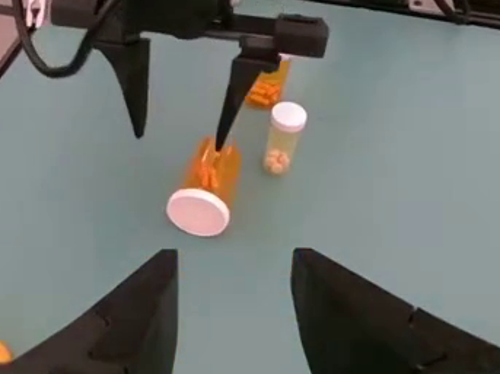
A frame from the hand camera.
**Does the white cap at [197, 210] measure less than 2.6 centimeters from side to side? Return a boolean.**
False

